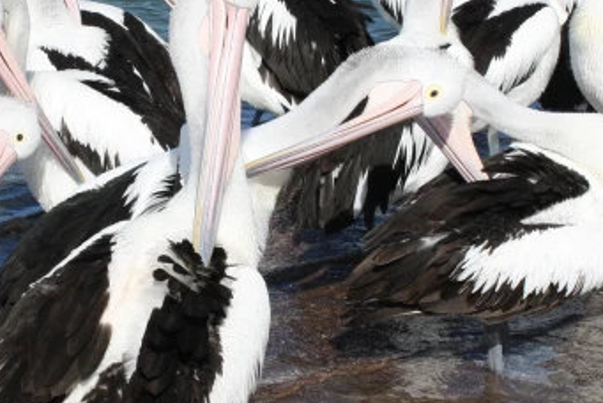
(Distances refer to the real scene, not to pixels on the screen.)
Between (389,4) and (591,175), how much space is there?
8.73ft

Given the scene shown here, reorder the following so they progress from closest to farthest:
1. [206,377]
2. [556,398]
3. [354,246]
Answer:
[206,377] < [556,398] < [354,246]

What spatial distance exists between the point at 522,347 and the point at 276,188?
91 centimetres

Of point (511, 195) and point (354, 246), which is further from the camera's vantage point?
point (354, 246)

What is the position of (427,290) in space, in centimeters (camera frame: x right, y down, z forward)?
(35, 25, 459)

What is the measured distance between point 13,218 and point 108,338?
289cm

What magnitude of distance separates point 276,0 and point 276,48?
7.8 inches

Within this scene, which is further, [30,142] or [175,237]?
[30,142]

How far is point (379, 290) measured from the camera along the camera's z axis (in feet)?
15.2

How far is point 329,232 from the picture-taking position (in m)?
5.69

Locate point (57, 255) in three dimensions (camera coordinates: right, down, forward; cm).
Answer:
(-69, 15, 452)

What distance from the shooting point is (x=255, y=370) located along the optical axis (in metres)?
3.81

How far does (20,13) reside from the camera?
5806 millimetres

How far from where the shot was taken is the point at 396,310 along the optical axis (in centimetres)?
464

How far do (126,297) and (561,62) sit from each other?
155 inches

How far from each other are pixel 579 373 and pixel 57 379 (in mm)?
1825

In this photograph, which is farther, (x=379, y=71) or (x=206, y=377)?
(x=379, y=71)

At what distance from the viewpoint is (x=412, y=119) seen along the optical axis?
5.00m

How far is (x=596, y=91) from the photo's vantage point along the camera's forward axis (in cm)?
652

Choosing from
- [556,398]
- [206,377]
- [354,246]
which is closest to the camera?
[206,377]

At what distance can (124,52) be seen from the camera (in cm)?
645

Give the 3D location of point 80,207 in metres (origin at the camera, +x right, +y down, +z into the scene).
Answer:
(-0.66, 0.02, 4.73)

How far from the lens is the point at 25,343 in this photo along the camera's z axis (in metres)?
3.70
